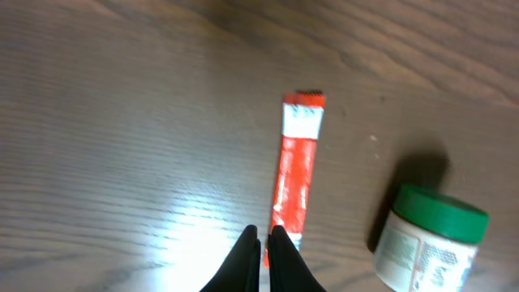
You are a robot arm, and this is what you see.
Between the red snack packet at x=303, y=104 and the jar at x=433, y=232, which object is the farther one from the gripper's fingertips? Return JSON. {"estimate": "jar"}
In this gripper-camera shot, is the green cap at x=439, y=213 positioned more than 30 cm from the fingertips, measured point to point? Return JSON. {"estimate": false}
